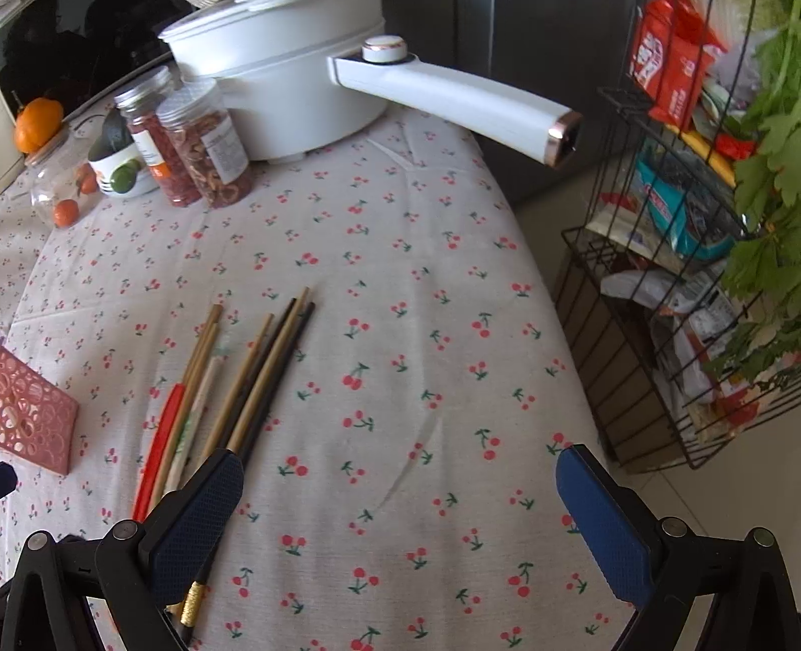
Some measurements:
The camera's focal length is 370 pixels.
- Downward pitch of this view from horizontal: 58 degrees
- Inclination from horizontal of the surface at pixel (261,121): 85 degrees
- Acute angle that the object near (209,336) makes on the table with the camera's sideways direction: 81 degrees
